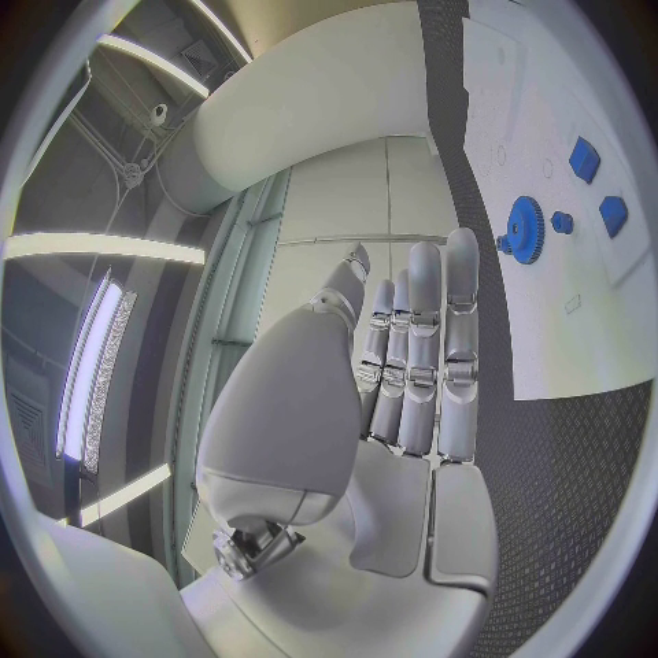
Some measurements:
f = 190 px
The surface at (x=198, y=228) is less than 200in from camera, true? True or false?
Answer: True.
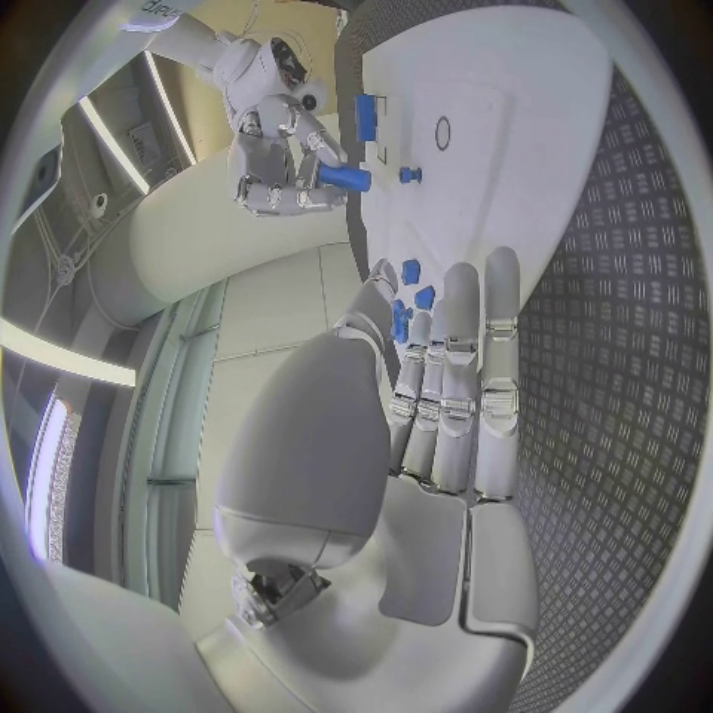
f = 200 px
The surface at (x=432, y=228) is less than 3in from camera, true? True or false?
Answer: False.
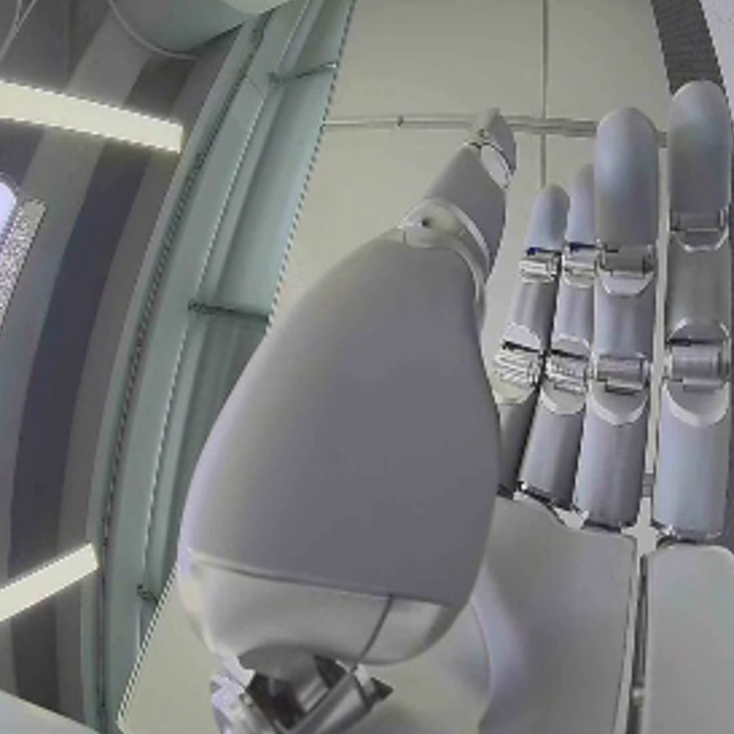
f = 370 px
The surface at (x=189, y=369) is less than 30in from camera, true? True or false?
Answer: False.
